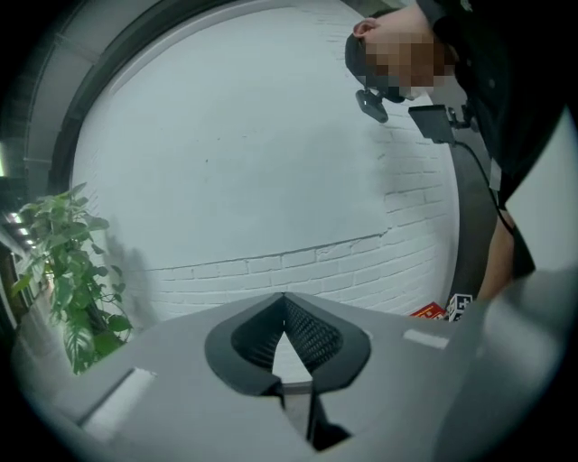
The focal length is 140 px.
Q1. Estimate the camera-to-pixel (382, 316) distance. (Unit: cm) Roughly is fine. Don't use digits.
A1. Six centimetres

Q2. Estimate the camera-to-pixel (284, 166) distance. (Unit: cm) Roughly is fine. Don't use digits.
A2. Forty centimetres

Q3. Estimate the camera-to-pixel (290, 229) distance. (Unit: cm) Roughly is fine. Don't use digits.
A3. Forty-three centimetres

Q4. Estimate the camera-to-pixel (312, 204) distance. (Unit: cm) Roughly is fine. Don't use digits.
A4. Forty-one centimetres

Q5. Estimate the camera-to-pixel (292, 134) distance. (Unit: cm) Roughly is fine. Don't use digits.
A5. Thirty-eight centimetres

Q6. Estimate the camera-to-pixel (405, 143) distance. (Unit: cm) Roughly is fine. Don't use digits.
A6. Thirty-seven centimetres

